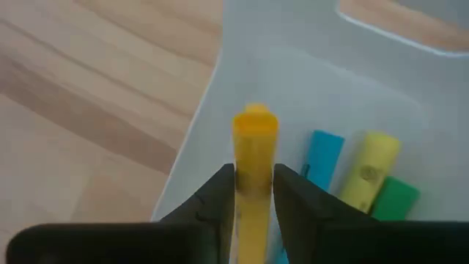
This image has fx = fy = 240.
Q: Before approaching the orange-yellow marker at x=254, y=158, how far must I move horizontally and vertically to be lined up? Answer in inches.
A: 0.1 to the left / 0.5 up
